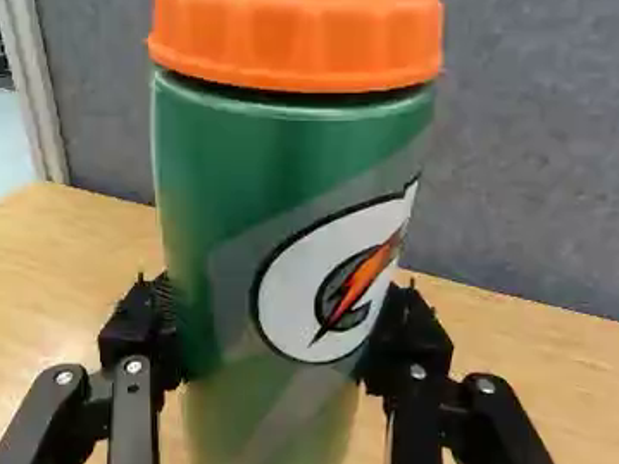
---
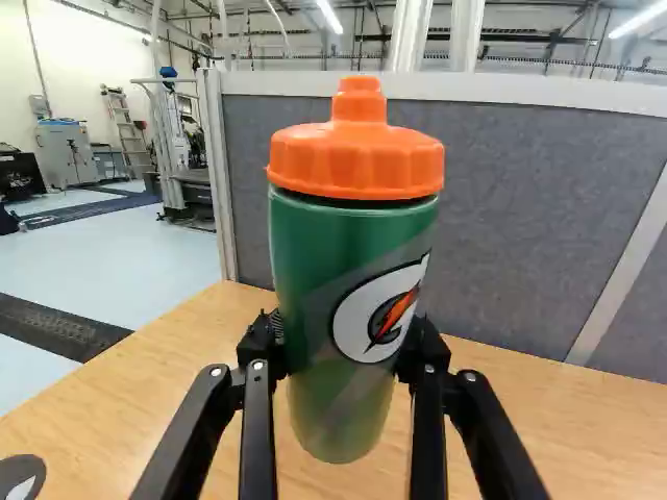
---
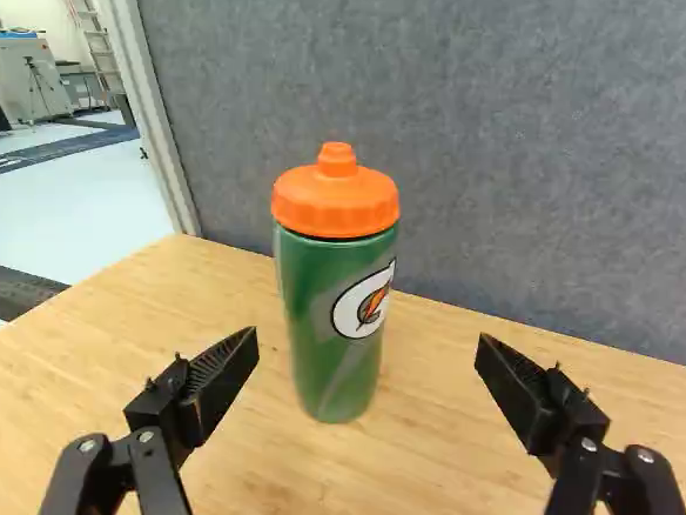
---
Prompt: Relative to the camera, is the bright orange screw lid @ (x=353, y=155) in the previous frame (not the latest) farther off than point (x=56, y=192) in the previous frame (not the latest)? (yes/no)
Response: no

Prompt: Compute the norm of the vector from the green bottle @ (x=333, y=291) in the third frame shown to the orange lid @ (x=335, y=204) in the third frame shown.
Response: About 1.9 inches, straight-line.

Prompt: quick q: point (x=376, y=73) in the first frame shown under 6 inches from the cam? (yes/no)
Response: yes

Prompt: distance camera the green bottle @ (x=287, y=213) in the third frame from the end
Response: The depth is 3.5 inches.

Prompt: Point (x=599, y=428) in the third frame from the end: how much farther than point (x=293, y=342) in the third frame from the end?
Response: Point (x=599, y=428) in the third frame from the end is farther by 10.0 inches.

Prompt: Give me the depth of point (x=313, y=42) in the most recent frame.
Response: It's roughly 11.9 inches from the lens.

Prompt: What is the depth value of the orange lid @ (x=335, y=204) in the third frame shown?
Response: Estimated at 5.3 inches.

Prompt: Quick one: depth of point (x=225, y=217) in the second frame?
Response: Depth: 24.8 inches.

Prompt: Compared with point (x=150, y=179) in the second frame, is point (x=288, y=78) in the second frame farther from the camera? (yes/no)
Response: no

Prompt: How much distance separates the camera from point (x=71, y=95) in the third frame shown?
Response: 178.4 inches.

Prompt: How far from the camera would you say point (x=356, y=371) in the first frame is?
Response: Close to 5.3 inches.

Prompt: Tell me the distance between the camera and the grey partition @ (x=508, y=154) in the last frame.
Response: That's 11.1 inches.

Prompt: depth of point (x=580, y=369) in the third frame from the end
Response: Its depth is about 16.1 inches.

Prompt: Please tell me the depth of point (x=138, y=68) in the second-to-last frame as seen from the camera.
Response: 197.0 inches, roughly.

